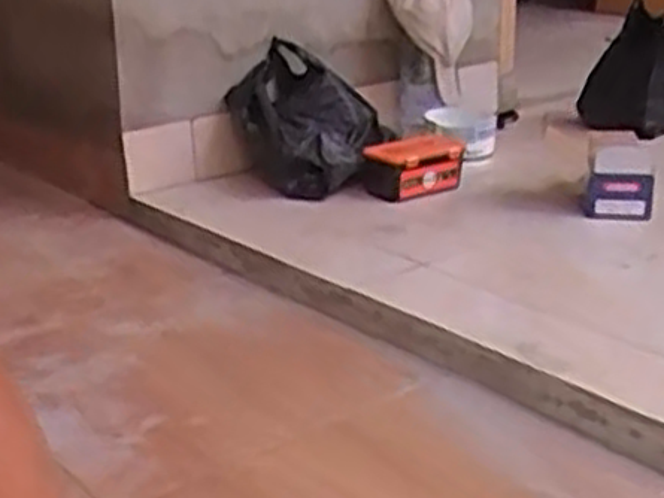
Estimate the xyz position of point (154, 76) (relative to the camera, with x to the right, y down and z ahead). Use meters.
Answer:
(-0.265, -0.258, 1.509)

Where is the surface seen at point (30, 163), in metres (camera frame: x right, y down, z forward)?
(-0.531, -0.151, 1.769)

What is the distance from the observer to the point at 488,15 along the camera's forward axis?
78.94 inches

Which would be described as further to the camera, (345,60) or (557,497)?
(345,60)

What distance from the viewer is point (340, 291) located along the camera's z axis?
46.69 inches

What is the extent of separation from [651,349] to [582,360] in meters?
0.069

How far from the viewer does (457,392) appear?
103.3cm

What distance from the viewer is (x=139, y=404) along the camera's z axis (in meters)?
1.018

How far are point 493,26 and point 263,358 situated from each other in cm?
111.8

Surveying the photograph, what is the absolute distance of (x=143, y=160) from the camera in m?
1.531

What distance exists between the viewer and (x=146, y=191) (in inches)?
59.84

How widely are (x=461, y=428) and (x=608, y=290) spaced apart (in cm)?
32.3

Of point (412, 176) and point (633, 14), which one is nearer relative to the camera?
point (412, 176)

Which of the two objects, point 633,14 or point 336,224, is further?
point 633,14

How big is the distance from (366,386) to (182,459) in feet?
0.691

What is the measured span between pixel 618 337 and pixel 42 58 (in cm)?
102.6

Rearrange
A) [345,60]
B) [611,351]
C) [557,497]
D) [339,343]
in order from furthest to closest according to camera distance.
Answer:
[345,60], [339,343], [611,351], [557,497]

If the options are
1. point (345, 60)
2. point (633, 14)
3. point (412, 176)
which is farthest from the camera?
point (633, 14)

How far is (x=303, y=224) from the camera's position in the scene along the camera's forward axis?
1.449m

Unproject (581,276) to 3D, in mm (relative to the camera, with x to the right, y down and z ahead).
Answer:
(293, 32, 1222)

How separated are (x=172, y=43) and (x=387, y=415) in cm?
78.0

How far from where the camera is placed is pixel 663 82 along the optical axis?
1.776 meters

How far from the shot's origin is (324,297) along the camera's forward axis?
1.204 meters
